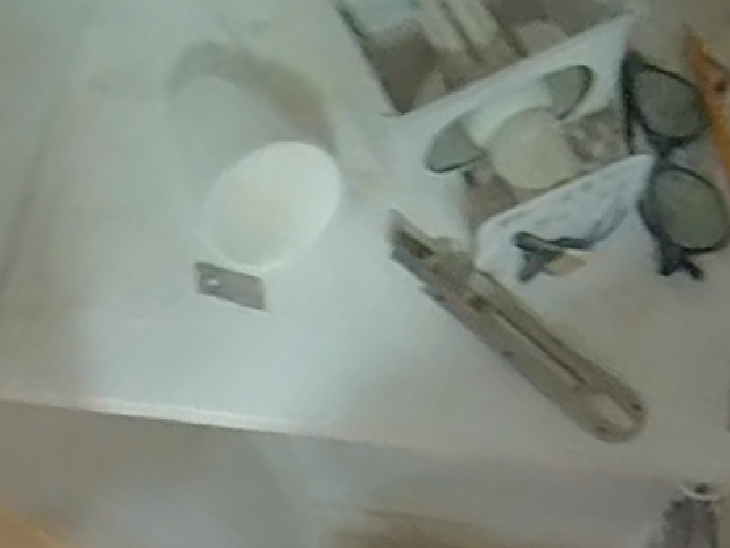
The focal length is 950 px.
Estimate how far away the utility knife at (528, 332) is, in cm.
49.5
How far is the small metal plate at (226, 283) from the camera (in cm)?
51.7
